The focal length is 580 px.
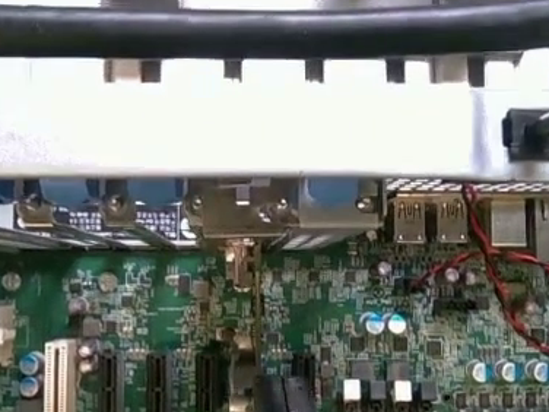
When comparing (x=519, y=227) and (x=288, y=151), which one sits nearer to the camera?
(x=288, y=151)

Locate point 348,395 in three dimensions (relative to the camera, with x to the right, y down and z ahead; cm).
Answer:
(2.9, 7.5, 22.4)

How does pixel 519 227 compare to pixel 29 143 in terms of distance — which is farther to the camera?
pixel 519 227

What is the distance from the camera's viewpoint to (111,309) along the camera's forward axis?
0.794ft

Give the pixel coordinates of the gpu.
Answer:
[241, 363]

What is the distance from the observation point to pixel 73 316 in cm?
24.0

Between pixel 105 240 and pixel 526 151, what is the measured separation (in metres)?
0.150

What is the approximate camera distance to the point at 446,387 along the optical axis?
9.75 inches

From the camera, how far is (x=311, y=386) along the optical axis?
23.5 cm

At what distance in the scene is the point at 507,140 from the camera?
0.105m

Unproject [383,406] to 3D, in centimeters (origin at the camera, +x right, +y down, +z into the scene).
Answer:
(4.5, 8.3, 23.5)

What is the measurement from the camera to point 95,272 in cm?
24.4

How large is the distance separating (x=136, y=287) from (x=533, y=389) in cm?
17.7

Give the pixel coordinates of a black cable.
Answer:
[238, 27]

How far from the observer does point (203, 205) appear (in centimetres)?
14.0

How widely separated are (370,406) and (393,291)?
0.165 ft

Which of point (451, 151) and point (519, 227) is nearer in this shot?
point (451, 151)

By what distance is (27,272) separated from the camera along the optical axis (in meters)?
0.241

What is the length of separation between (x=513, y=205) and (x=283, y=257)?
94 mm

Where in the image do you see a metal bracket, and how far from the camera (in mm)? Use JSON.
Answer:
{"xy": [238, 212], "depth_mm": 140}
